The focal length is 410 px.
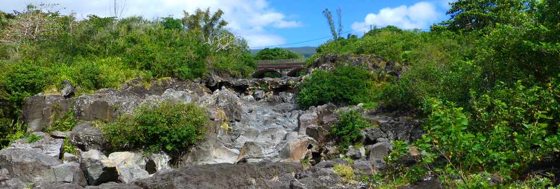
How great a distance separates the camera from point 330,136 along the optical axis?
1566cm

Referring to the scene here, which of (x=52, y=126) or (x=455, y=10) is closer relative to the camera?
(x=52, y=126)

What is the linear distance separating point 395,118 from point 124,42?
16523mm

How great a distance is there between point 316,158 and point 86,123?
883 centimetres

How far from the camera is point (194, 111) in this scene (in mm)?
14680

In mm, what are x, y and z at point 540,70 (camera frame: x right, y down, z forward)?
(5236, -476, 8234)

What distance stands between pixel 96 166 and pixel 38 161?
191cm

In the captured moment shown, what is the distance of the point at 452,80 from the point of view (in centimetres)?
1099

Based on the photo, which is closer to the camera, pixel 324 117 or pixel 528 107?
pixel 528 107

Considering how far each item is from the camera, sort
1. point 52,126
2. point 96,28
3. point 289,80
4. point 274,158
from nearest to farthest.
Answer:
1. point 274,158
2. point 52,126
3. point 96,28
4. point 289,80

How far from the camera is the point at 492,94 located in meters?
8.28

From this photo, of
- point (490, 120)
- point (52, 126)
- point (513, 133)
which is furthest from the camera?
point (52, 126)

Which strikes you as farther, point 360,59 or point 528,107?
point 360,59

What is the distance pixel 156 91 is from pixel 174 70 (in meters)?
2.56

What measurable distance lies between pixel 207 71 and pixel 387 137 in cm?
1549

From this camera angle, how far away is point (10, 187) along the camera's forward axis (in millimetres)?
7766

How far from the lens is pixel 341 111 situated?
53.5 ft

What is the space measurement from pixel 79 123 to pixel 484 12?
1002 inches

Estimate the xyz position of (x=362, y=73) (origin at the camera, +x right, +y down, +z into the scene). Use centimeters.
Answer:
(463, -120, 2300)

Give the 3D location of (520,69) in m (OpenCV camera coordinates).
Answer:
(5.00, -0.52, 8.53)

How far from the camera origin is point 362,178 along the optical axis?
891 cm

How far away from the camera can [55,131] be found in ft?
47.7

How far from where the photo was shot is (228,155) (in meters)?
14.4
